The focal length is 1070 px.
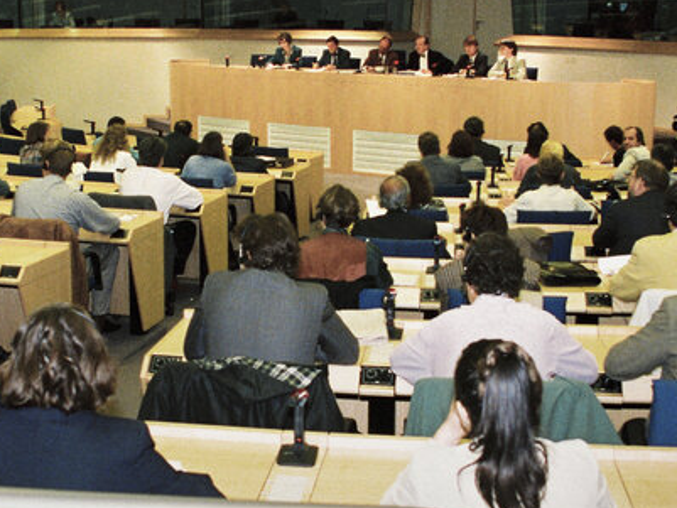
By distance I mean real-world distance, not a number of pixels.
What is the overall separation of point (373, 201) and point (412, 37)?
1015 centimetres

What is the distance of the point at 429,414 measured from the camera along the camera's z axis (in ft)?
11.4

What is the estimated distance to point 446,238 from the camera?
22.2 feet

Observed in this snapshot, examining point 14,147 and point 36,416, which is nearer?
point 36,416

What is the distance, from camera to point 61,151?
7.27m

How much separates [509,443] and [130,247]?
509 cm

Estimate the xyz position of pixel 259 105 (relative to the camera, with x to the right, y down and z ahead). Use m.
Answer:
(-1.14, -2.13, 15.20)

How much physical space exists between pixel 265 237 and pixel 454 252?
2252 millimetres

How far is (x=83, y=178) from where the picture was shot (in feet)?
30.0

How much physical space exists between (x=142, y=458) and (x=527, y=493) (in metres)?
0.94

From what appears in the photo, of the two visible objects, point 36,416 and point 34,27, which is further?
point 34,27

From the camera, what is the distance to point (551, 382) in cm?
338

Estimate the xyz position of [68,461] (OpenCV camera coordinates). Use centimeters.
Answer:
(-66, 51, 260)

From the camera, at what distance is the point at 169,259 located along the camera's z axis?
8.05m

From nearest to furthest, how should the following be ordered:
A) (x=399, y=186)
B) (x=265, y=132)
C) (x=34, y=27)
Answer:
(x=399, y=186) < (x=265, y=132) < (x=34, y=27)

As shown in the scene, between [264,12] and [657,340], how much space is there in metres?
15.5

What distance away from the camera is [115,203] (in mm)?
7872

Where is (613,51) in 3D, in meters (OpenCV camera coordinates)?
(4.03, -2.98, 15.78)

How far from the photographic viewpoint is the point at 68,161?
287 inches

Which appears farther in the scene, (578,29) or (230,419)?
(578,29)

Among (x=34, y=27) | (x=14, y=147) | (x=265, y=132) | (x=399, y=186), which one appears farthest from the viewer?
(x=34, y=27)

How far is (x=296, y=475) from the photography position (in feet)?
10.4

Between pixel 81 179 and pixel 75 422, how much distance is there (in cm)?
658
